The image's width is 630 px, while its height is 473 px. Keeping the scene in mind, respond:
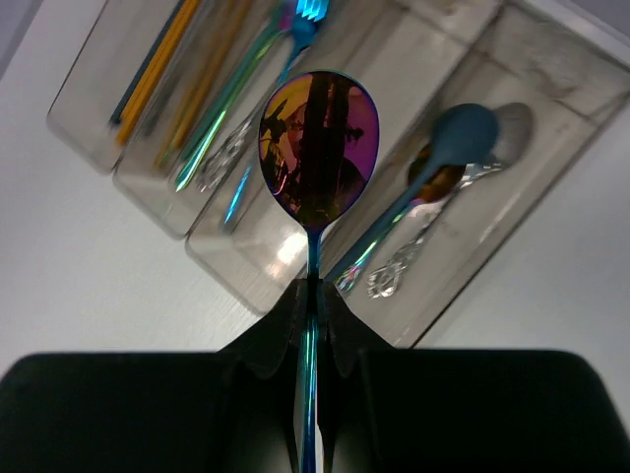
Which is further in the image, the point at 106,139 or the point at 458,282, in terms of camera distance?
the point at 106,139

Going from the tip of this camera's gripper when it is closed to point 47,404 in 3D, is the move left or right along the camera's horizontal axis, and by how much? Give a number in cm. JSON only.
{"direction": "left", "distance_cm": 2.2}

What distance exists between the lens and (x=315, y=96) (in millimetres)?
116

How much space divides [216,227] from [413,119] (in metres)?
0.175

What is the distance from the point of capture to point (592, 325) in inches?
9.59

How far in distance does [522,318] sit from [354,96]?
21.3cm

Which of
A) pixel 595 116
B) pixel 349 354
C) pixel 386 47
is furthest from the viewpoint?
pixel 386 47

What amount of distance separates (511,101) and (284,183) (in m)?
0.200

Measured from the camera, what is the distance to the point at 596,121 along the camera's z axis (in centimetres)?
24.0

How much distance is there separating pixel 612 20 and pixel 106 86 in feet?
1.288

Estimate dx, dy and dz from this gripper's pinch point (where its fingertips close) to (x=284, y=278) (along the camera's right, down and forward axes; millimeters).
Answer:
(-21, 13, 155)

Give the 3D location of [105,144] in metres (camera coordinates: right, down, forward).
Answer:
(-0.189, -0.083, 0.354)

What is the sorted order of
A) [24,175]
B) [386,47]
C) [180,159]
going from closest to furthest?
[386,47], [180,159], [24,175]

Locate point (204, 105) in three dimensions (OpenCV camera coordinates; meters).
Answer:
(-0.089, -0.107, 0.321)

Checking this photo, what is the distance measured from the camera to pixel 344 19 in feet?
0.936

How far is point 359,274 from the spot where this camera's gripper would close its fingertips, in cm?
13.7

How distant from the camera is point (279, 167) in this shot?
12.4 centimetres

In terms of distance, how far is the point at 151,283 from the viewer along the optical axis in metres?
0.342

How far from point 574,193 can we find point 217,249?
260 mm

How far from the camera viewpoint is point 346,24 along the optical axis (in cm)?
28.4

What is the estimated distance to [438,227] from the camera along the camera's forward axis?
10.54 inches

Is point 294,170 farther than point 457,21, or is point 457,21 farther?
point 457,21

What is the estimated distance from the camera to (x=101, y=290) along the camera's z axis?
0.359m

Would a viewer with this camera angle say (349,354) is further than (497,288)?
No

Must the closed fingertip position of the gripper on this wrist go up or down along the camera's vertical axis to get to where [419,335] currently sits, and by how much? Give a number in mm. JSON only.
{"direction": "down", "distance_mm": 50}

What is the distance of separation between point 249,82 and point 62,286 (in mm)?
266

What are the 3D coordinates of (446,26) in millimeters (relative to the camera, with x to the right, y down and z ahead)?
(92, -142, 262)
